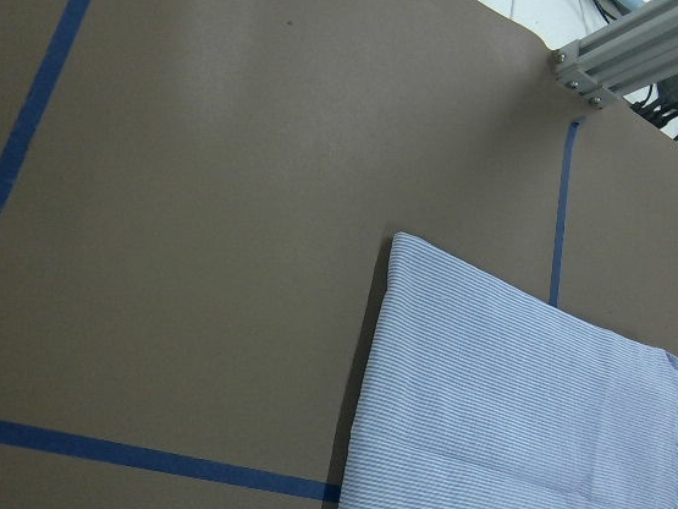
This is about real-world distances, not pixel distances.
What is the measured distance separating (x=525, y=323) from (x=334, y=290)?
0.17 m

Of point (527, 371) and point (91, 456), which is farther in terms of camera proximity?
point (527, 371)

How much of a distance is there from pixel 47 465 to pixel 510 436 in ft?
0.99

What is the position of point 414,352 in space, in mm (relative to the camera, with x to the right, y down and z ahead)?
(51, 66, 386)

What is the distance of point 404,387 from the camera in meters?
0.38

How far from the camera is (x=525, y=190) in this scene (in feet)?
1.56

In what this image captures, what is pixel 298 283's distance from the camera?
0.35 meters

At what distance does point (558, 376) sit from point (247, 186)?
0.942 feet

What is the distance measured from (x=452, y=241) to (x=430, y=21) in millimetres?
177

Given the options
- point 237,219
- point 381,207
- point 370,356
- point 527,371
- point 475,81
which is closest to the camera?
point 237,219

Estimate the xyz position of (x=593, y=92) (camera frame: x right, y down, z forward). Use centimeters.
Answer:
(22.8, -14.6, 51.8)

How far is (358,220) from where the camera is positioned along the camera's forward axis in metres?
0.38

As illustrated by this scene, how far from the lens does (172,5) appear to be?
1.108ft

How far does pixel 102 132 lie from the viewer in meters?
0.30

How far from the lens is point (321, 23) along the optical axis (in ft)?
1.29

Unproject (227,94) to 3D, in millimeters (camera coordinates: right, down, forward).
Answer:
(-68, -98, 347)

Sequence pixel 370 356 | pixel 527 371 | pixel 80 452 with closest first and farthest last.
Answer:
pixel 80 452 < pixel 370 356 < pixel 527 371

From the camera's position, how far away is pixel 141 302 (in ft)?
0.98

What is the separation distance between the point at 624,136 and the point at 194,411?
48.4 cm

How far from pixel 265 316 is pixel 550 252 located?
0.861 feet

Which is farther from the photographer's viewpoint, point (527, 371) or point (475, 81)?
point (475, 81)

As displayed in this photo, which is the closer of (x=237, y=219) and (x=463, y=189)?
(x=237, y=219)

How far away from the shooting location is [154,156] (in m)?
0.32
